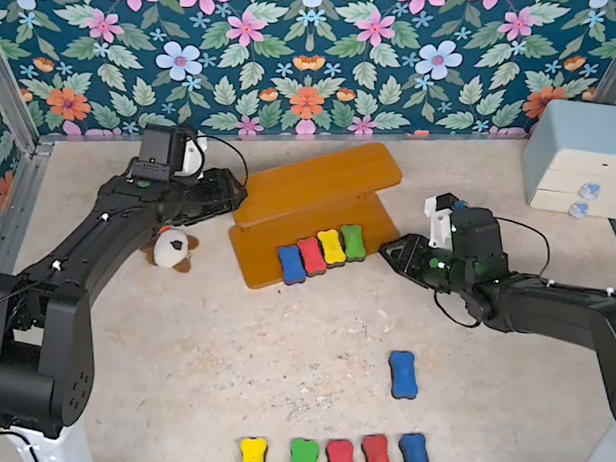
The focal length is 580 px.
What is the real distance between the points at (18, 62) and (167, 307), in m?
0.56
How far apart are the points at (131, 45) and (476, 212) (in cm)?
69.2
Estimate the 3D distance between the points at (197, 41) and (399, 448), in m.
0.78
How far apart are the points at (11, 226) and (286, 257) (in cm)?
54.9
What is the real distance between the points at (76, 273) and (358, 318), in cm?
55.9
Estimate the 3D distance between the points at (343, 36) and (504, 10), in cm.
29.1
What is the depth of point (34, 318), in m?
0.53
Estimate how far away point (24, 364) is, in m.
0.51
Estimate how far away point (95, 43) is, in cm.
109.0
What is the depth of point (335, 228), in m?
1.05
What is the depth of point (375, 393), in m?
0.89
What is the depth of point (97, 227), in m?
0.61
